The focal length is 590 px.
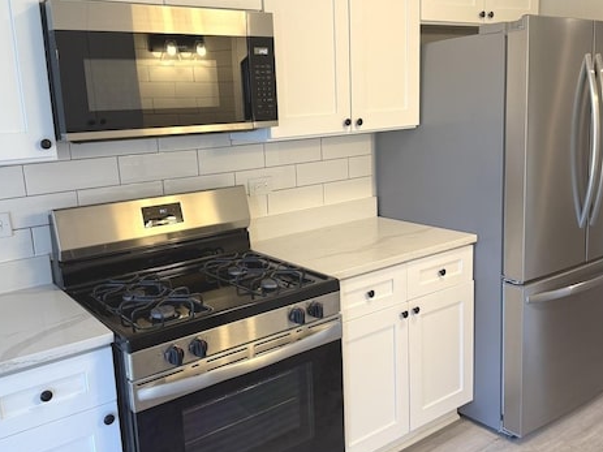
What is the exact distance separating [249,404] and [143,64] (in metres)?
1.12

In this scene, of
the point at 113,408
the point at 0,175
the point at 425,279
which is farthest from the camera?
the point at 425,279

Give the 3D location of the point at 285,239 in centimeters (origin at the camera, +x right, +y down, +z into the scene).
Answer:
(-7, 6, 266)

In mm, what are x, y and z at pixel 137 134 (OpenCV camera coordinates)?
(-524, -292, 1880)

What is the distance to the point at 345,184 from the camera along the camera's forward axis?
2.91 m

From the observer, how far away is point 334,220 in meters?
2.88

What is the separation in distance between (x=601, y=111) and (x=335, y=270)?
1.41m

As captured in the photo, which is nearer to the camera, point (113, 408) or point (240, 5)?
point (113, 408)

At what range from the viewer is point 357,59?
2.46 metres

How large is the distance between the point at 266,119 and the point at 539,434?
1886 millimetres

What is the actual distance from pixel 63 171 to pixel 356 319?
1.20 m

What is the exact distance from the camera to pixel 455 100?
257 centimetres

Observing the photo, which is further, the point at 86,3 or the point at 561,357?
the point at 561,357

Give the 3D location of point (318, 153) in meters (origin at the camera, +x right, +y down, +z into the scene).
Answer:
(0.08, -0.35, 2.79)

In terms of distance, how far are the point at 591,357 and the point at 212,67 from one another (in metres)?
2.22

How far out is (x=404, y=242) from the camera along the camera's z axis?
8.26ft

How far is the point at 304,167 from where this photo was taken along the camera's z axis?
2742 millimetres

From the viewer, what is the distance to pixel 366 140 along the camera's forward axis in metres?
2.97

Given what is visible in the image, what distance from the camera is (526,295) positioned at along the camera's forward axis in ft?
8.12

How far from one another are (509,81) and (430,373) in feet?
4.14

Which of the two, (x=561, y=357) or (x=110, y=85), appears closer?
(x=110, y=85)

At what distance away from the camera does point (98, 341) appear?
1.61 meters

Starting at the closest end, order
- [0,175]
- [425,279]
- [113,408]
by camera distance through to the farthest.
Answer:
[113,408] → [0,175] → [425,279]
